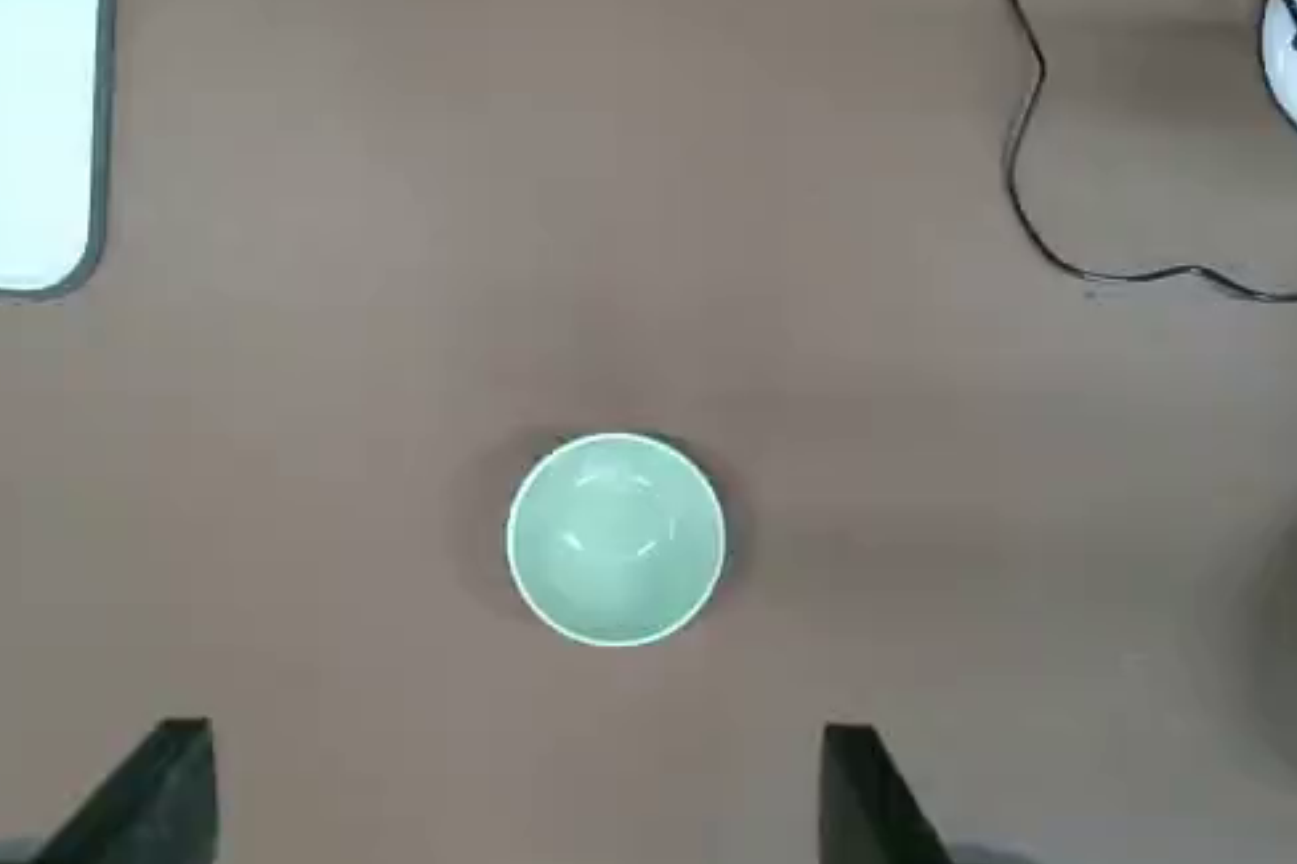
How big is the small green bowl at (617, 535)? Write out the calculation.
Physical span: about 12.7 cm
Edge pixels: (506, 539), (724, 539)
Apparent span = 724 - 506 = 218 px
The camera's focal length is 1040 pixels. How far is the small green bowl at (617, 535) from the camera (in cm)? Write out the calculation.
Depth = focal length * physical span / apparent span = 1040 * 12.7 / 218 = 60.6 cm
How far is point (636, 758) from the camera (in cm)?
63.9
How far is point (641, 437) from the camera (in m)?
0.591
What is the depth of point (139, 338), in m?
0.620
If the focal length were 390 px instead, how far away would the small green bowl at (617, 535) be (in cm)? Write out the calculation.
Depth = focal length * physical span / apparent span = 390 * 12.7 / 218 = 22.7 cm
